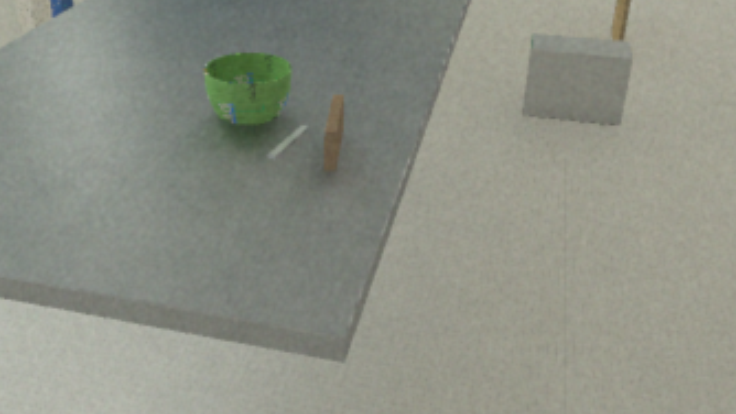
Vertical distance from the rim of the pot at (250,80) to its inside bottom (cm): 6.3 cm
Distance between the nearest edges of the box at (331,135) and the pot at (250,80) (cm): 7.2 cm
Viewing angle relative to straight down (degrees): 59 degrees
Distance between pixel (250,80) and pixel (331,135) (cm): 25.8 cm
